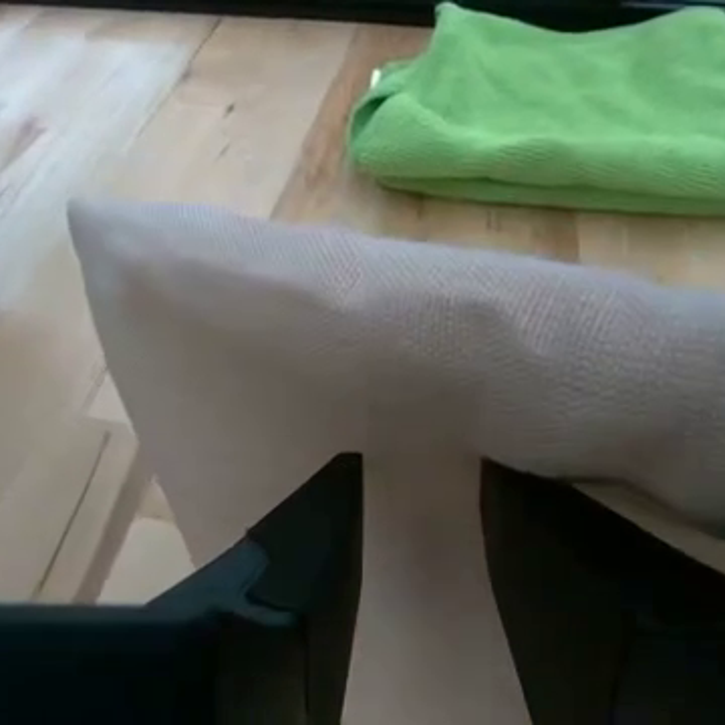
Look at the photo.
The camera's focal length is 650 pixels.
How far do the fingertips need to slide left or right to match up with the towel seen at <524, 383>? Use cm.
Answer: Right 1.0 centimetres
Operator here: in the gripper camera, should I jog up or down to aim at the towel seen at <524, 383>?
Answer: Up
